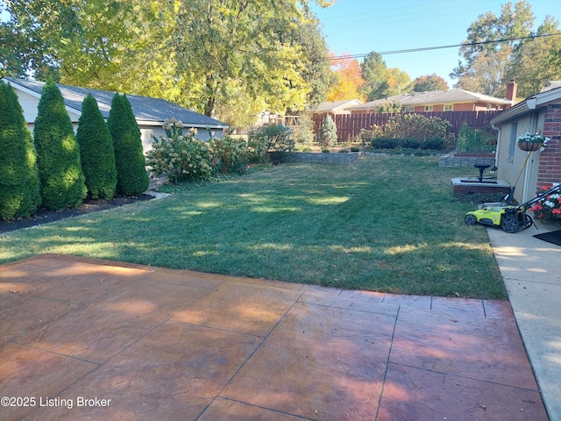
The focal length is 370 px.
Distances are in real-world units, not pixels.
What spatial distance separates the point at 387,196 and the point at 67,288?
665 centimetres

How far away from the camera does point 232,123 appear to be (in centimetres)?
2409

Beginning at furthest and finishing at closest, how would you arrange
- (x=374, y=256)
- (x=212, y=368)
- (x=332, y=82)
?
(x=332, y=82), (x=374, y=256), (x=212, y=368)

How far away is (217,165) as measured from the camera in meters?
12.1

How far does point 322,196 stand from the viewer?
884cm

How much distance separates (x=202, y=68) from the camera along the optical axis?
1546cm

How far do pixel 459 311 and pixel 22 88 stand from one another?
12.9 metres

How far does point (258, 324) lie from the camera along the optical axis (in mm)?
3059

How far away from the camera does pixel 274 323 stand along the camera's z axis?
307 cm

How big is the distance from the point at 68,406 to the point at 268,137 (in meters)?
13.9

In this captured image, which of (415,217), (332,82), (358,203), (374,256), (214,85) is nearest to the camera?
(374,256)

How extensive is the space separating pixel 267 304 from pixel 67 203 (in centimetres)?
606

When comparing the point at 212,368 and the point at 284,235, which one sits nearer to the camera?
the point at 212,368

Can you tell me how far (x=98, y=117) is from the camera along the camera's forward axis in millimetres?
8352

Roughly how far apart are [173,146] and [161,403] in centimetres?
907

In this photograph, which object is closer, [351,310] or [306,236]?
[351,310]

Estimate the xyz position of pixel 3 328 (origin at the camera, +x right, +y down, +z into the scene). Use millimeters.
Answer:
(-2254, 961, 3025)

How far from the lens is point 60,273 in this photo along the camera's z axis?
425 cm

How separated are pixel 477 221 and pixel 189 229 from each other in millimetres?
4692

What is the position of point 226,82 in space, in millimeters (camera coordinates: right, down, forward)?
(-2282, -5400, 15719)

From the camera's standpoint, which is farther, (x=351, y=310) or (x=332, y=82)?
(x=332, y=82)

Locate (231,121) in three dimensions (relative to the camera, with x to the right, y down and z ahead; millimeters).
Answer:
(-3116, -5699, 23781)

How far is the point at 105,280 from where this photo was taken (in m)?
4.04
